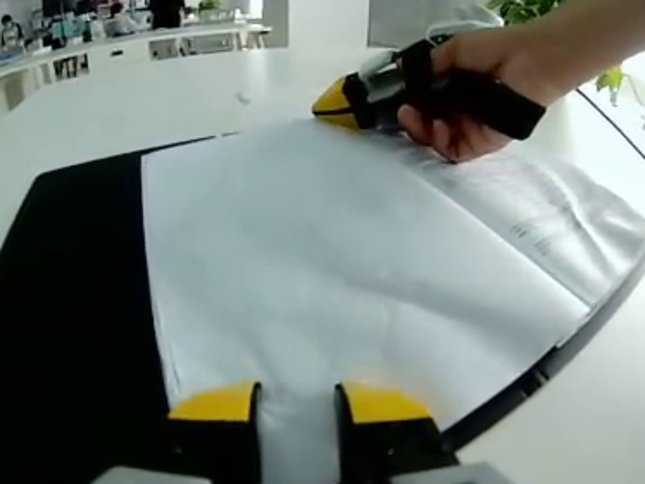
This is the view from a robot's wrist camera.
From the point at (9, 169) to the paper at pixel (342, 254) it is 14.3 in.
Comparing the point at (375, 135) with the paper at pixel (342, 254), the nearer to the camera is the paper at pixel (342, 254).
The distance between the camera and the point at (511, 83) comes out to 8.2 in.
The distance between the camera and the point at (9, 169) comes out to 10.8 in.
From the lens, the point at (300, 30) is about 97.6 in away.
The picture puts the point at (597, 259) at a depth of 7.1 in.
